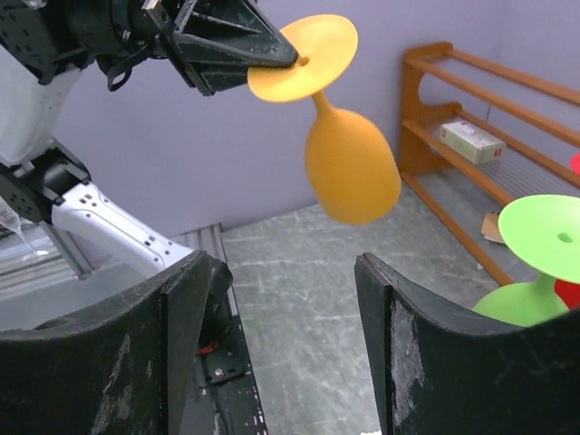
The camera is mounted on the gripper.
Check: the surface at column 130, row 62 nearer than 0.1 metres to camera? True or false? False
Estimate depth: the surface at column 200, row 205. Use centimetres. The surface at column 200, row 205 sits about 79.3 centimetres away.
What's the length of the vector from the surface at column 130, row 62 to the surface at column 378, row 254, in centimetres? Roughly 54.0 centimetres.
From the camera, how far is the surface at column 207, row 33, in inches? 9.5 inches from the camera.
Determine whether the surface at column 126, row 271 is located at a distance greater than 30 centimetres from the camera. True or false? True
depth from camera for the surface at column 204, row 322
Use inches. About 21.0 inches from the camera.
